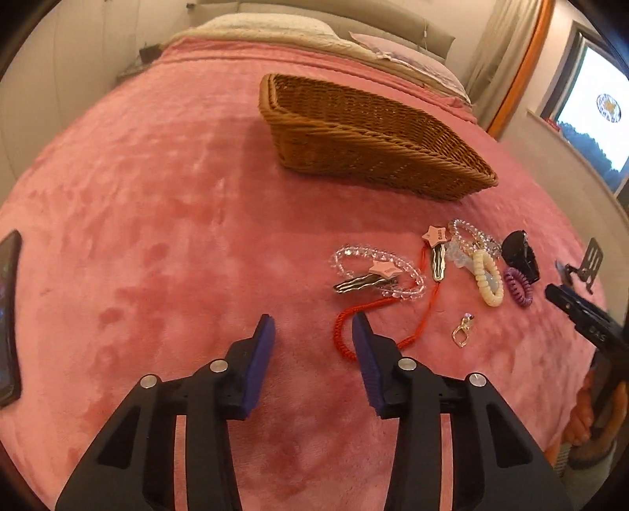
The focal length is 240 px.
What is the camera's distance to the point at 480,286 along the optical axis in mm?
174

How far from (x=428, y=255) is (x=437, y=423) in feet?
0.535

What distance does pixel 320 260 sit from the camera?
0.162 meters

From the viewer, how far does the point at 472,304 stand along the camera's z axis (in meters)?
0.173

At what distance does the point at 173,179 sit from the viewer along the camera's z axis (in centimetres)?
17.6

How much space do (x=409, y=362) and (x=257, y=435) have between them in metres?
0.079

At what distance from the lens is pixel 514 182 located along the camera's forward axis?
488mm

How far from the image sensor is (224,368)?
0.075 metres

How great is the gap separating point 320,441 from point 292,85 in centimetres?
36.0

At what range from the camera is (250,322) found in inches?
4.95

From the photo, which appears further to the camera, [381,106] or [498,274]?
[381,106]

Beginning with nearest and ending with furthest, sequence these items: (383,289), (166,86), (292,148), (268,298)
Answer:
(268,298)
(383,289)
(292,148)
(166,86)

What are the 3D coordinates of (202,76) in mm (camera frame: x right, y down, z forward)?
(-266, -437, 403)

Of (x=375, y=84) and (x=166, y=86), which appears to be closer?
(x=166, y=86)

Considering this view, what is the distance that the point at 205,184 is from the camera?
18.0cm

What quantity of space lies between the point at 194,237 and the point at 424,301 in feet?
0.552

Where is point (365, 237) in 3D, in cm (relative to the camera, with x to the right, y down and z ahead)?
(3.9, -1.8, 18.5)

